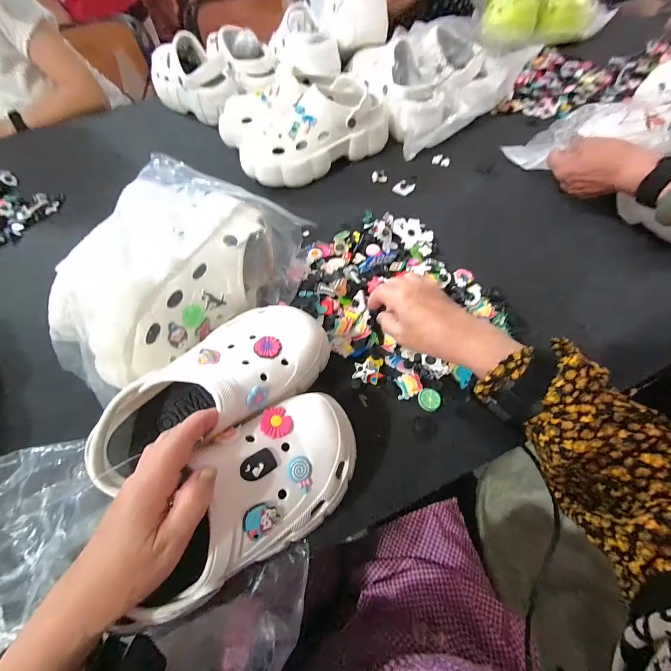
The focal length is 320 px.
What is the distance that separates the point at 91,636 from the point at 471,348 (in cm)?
33.6

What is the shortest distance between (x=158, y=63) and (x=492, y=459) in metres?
1.060

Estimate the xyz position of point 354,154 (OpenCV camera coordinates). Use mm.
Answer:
(36, -337, 589)

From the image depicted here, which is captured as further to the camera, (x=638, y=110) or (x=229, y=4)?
(x=229, y=4)

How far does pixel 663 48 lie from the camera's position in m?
0.796

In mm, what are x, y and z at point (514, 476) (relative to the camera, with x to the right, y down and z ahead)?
(331, 259, 586)

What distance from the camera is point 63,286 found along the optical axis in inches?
12.54

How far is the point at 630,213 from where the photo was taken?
1.586 ft

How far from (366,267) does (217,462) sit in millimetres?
311

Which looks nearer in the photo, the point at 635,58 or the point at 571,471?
the point at 571,471

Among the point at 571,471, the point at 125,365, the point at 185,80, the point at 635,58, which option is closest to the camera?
the point at 571,471

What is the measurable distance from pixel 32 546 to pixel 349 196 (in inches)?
24.07

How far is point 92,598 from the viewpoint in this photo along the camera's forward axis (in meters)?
0.185

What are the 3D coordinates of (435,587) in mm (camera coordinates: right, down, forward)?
(143, 363, 458)

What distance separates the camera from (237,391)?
0.900ft

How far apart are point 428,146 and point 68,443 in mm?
712

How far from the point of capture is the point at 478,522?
57.2 centimetres

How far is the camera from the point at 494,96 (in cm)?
60.9

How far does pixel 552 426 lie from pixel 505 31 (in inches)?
40.76

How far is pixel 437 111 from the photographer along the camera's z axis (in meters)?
0.591

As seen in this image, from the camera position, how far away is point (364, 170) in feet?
1.939

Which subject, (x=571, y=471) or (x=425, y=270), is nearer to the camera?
(x=571, y=471)

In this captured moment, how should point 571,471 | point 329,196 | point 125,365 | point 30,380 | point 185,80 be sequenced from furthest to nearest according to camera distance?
point 185,80, point 329,196, point 30,380, point 125,365, point 571,471
